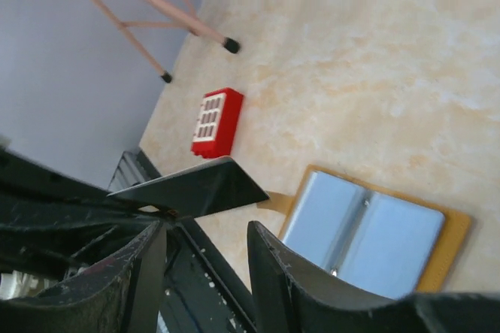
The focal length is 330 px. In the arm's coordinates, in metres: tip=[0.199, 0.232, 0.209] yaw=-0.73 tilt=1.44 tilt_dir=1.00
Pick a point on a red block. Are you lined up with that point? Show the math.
Red block: pixel (213, 135)
Spot straight below the gripper: (389, 281)
Error right in the image ~ -0.180 m
Error up in the image ~ 0.230 m
Image right, in the arm's axes = (cos(yaw), sin(yaw)) = (cos(-0.73), sin(-0.73)) = (0.745, -0.667)
Image up, in the arm's axes = (-sin(yaw), cos(yaw)) = (0.667, 0.745)
Move = error right * image right + error up * image up = -0.180 * (0.745, -0.667) + 0.230 * (0.667, 0.745) = (0.019, 0.291) m
Target = tip + move = (0.199, 0.232) + (0.019, 0.291) = (0.218, 0.523) m
Length of the move = sqrt(0.019**2 + 0.291**2) = 0.292 m
Lined up (within 0.02 m)? 0.292 >= 0.02, so no
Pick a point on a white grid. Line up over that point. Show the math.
White grid: pixel (209, 116)
Spot straight below the gripper: (389, 281)
Error right in the image ~ -0.187 m
Error up in the image ~ 0.269 m
Image right, in the arm's axes = (cos(yaw), sin(yaw)) = (cos(-0.73), sin(-0.73)) = (0.745, -0.667)
Image up, in the arm's axes = (-sin(yaw), cos(yaw)) = (0.667, 0.745)
Move = error right * image right + error up * image up = -0.187 * (0.745, -0.667) + 0.269 * (0.667, 0.745) = (0.040, 0.325) m
Target = tip + move = (0.199, 0.232) + (0.040, 0.325) = (0.239, 0.557) m
Length of the move = sqrt(0.040**2 + 0.325**2) = 0.327 m
Lined up to begin with (within 0.02 m)? 0.327 >= 0.02, so no
